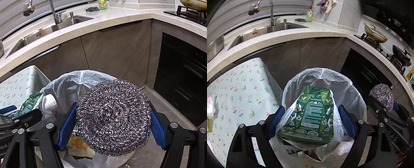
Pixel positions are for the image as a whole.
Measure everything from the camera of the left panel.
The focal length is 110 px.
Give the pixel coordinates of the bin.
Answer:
(78,144)

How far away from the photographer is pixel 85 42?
0.513 meters

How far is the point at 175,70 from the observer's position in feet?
2.132

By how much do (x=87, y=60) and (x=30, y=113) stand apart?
498mm

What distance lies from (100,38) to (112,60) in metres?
0.181

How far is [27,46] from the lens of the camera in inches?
16.82

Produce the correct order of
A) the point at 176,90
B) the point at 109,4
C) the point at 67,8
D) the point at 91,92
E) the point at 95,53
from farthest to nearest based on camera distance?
the point at 109,4, the point at 67,8, the point at 176,90, the point at 95,53, the point at 91,92

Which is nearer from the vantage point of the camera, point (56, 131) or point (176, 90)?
point (56, 131)

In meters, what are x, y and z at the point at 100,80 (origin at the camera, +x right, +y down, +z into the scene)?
(-0.007, -0.009, 0.286)

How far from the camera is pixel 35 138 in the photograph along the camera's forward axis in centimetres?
6.8

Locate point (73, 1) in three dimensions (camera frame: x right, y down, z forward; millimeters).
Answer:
(-307, -783, 796)

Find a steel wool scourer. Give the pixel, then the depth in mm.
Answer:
(113, 118), 90 mm

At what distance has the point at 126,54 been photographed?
696 millimetres

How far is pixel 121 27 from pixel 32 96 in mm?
561

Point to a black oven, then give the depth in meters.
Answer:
(190,77), 0.550 meters

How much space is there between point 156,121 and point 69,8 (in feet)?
3.682

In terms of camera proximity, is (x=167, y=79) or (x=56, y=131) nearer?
(x=56, y=131)

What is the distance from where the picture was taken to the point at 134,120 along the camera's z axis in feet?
0.287

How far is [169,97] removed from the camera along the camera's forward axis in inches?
32.72

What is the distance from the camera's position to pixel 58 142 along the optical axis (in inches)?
2.55
